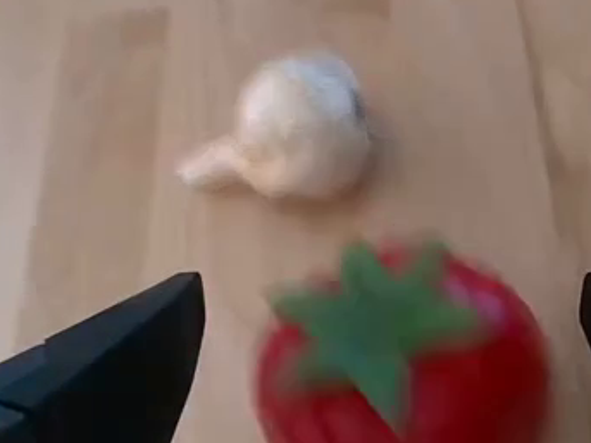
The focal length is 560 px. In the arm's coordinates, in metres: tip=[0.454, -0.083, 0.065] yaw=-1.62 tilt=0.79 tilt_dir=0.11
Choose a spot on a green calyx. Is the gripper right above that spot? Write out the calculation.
Green calyx: at (386, 319)
Spot straight below the gripper: (399, 322)
Error right in the picture ~ -0.003 m
Error up in the picture ~ 0.001 m
Picture right, in the arm's axes = (cos(yaw), sin(yaw)) = (cos(-1.62), sin(-1.62)) = (-0.049, -0.999)
Picture up, in the arm's axes = (-sin(yaw), cos(yaw)) = (0.999, -0.049)
Move = error right * picture right + error up * picture up = -0.003 * (-0.049, -0.999) + 0.001 * (0.999, -0.049) = (0.001, 0.003) m
Target = tip + move = (0.454, -0.083) + (0.001, 0.003) = (0.455, -0.080) m
Distance to move = sqrt(0.001**2 + 0.003**2) = 0.003 m
Lined up (within 0.02 m)? 0.003 < 0.02, so yes
